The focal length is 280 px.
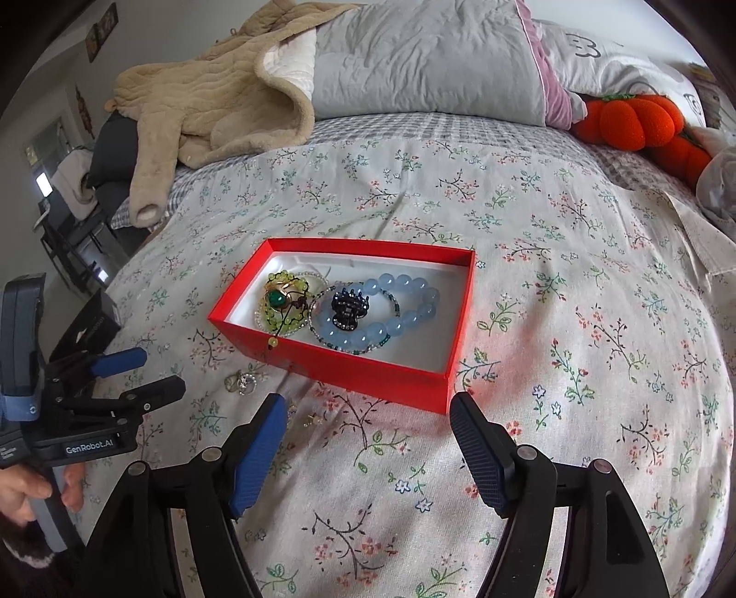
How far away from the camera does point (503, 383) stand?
172mm

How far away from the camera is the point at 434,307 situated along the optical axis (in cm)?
16.7

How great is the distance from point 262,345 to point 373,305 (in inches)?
3.17

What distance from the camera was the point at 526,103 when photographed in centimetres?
38.9

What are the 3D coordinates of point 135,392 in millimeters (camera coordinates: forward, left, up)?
(132, 151, -44)

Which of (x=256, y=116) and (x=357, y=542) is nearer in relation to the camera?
(x=357, y=542)

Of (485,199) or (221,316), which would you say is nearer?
(221,316)

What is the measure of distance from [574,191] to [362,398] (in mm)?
371

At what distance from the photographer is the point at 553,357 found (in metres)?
0.170

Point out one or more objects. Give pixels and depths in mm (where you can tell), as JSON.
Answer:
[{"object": "red box", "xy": [368, 373], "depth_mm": 153}, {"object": "floral bedspread", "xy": [575, 368], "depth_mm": 164}, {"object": "pale blue bead bracelet", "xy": [405, 304]}]

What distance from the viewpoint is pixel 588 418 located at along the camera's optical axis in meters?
0.142

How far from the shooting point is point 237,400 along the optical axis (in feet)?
0.679

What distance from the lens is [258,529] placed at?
0.139m

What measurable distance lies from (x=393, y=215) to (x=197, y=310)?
0.818ft

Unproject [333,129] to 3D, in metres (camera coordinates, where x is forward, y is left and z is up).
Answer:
(0.501, 0.077, 0.419)

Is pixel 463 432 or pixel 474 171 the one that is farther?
pixel 474 171

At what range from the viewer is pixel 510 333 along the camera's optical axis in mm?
195
